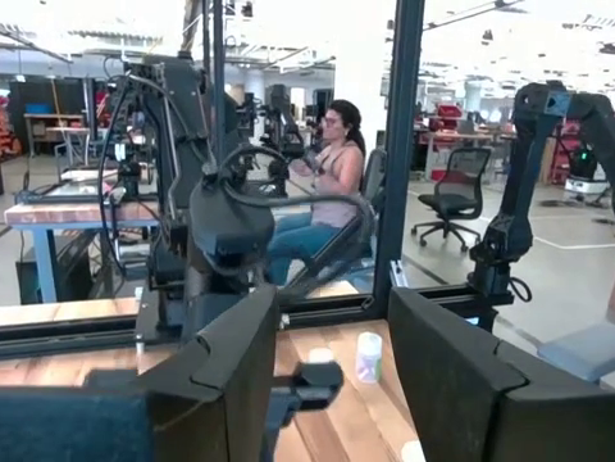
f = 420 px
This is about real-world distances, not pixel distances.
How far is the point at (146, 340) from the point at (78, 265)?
5.3 feet

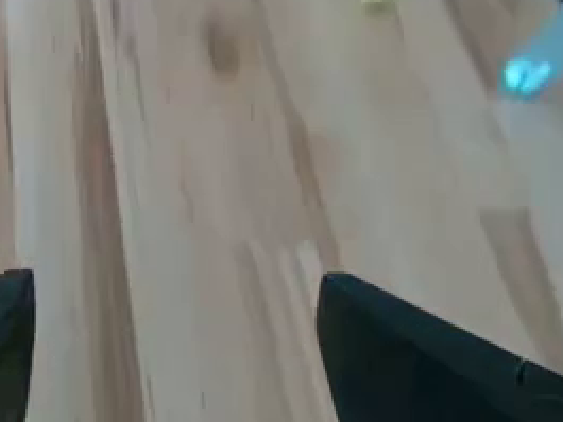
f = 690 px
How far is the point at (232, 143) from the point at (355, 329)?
0.8 feet

